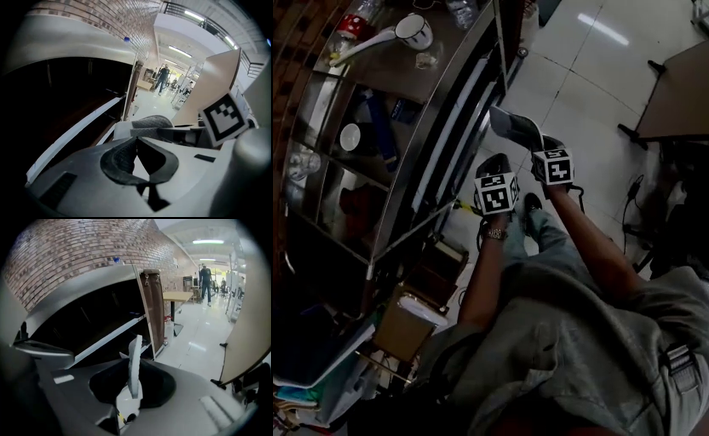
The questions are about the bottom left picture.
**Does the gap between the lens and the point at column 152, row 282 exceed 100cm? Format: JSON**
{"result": false}

